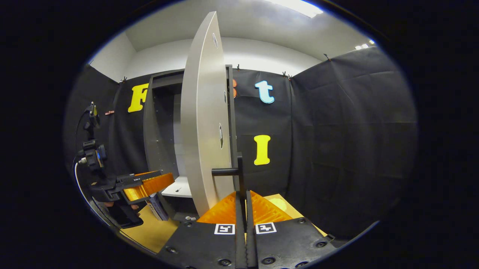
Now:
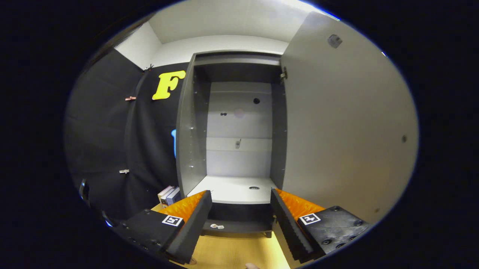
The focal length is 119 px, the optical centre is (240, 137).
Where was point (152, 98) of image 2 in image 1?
[128, 110]
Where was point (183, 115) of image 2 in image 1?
[148, 130]
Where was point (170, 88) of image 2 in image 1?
[142, 100]
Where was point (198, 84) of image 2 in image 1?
[159, 102]
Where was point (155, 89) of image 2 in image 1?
[129, 102]
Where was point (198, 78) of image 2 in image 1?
[157, 97]
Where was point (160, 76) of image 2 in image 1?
[133, 89]
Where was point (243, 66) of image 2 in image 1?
hidden
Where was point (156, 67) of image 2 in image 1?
[129, 79]
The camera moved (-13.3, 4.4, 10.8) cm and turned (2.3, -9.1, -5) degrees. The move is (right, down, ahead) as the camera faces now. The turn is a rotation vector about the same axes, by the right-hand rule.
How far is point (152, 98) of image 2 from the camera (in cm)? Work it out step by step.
Same point in image 1: (128, 110)
Lens distortion: too large to triangulate
Estimated depth: about 72.6 cm
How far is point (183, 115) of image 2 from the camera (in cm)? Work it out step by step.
Same point in image 1: (148, 130)
Lens distortion: too large to triangulate
Estimated depth: about 34.7 cm
